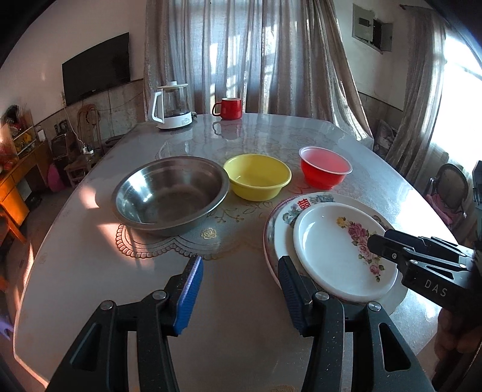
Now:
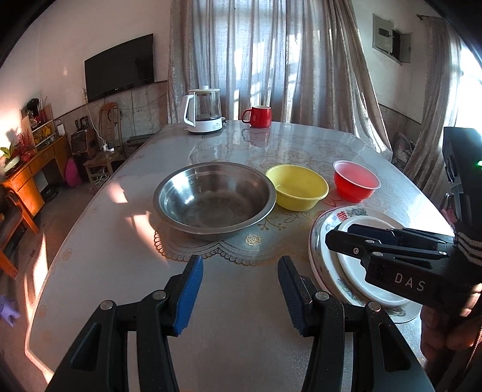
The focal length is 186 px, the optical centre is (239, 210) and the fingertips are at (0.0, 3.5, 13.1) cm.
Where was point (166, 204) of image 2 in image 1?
[123, 204]
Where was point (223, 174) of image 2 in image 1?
[180, 168]
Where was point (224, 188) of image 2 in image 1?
[180, 183]
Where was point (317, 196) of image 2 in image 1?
[278, 183]
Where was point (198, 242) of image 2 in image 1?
[155, 238]
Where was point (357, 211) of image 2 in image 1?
[322, 198]
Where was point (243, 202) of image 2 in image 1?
[201, 195]
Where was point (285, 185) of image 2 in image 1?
[247, 175]
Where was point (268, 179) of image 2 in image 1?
[223, 170]
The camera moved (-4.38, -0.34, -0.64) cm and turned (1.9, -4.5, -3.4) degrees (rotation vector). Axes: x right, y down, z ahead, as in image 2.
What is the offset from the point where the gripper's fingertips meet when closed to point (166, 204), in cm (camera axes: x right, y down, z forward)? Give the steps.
Match in image 1: (123, 204)
Lens distortion: too large to triangulate
Depth by eye ≈ 25.3 cm
Right of the camera ≈ -10.6 cm
Down from the camera ≈ -0.9 cm
Offset = (right, down, depth) − fingertips = (-10.6, -0.9, 25.3) − (0.0, 3.5, 13.1) = (-10.6, -4.4, 12.2) cm
Between the fingers? no
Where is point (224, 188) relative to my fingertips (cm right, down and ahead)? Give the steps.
Match in image 1: (180, 183)
Lens distortion: too large to triangulate
Depth by eye ≈ 33.0 cm
Right of the camera = (x − centre x) × depth / focal length = (224 − 239) × 33.0 / 186 = -2.7 cm
Down from the camera = (y − centre y) × depth / focal length = (188 − 210) × 33.0 / 186 = -3.9 cm
Offset = (right, down, depth) − fingertips = (-2.7, -3.9, 33.0) − (0.0, 3.5, 13.1) = (-2.7, -7.4, 19.9) cm
Between the fingers? no
